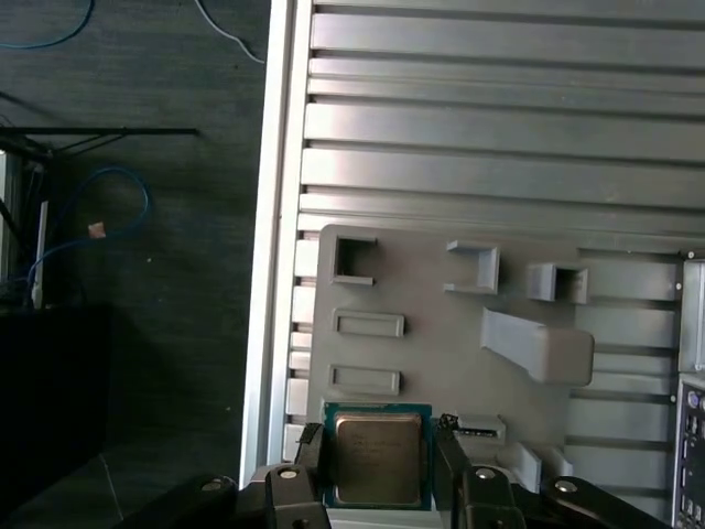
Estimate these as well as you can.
How far from the camera would you say the point at x=608, y=258 is?
14.5 inches.
Compare the cpu at x=379, y=459 with the grey holder tray at x=430, y=342: which one is closer to the camera?
The cpu.
Tell me the distance from the viewpoint to the point at x=690, y=314.
13.9 inches.
From the camera, how far is the point at x=501, y=193?
14.7 inches.
